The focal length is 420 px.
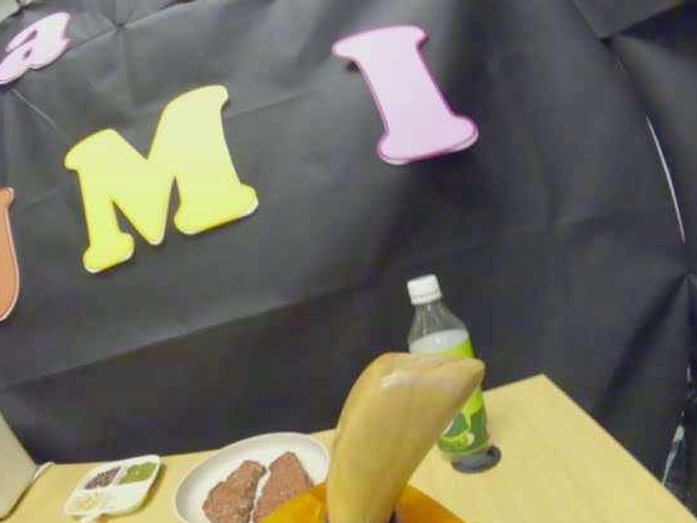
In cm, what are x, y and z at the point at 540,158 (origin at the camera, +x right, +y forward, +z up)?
(33.0, 64.1, 21.8)

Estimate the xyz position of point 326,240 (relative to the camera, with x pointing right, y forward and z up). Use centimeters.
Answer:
(-3.4, 65.0, 3.9)

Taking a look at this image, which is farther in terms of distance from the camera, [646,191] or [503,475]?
[646,191]

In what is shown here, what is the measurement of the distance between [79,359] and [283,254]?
0.476 meters

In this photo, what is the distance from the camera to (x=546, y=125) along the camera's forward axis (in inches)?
25.02

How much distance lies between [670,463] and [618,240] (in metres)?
0.676

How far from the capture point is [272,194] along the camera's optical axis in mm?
662

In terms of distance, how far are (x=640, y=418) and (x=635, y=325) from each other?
25.1cm

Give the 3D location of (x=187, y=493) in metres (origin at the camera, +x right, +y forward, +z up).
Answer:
(-0.201, 0.390, -0.310)

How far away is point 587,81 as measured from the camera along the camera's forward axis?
61.8cm

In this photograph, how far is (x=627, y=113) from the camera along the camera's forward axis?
608 millimetres

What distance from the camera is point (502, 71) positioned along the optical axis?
0.643 m

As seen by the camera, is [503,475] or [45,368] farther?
[45,368]

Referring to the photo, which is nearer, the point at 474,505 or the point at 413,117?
the point at 474,505

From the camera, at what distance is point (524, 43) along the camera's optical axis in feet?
2.086

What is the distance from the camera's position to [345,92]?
0.656 metres

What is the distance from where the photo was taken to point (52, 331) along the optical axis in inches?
25.57

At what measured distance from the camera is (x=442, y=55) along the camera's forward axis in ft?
2.091

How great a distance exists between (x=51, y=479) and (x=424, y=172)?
92.5 cm

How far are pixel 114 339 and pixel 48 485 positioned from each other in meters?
0.353

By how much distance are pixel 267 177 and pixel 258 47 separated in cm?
32.0
